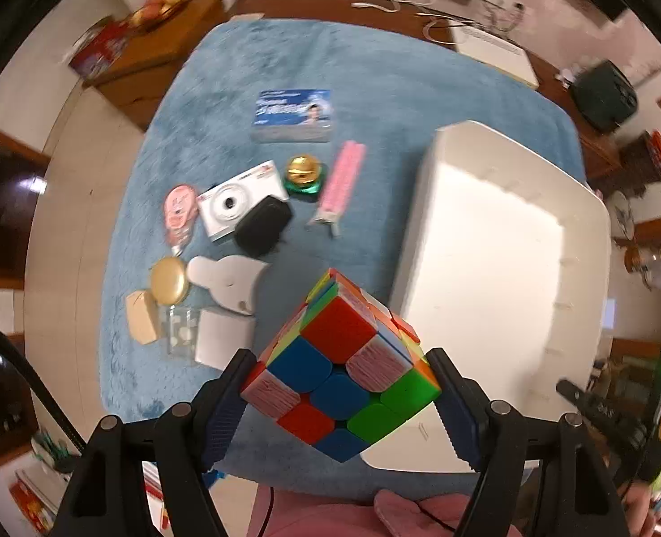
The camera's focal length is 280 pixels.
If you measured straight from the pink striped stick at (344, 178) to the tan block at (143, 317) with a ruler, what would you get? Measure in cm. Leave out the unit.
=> 26.5
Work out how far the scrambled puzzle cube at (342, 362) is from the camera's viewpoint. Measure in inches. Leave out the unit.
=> 3.2
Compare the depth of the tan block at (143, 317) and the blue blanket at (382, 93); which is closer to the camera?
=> tan block
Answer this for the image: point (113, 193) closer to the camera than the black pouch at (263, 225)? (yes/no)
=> no
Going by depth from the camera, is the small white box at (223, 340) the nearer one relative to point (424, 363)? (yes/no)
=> no
